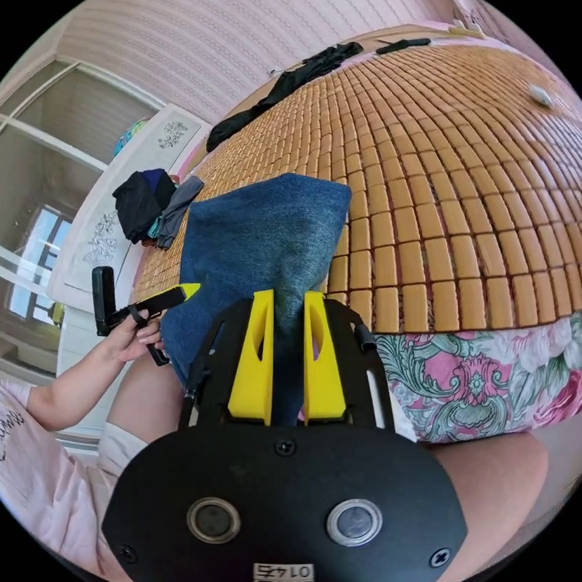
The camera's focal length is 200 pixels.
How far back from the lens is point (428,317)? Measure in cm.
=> Around 15.0cm.
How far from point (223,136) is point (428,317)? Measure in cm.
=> Approximately 127.0cm.
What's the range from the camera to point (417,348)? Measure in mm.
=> I'd estimate 152mm.
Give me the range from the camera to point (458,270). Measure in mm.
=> 141mm from the camera.
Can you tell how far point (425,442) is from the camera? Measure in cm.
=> Roughly 11.6cm from the viewpoint.
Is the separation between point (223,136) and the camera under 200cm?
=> yep
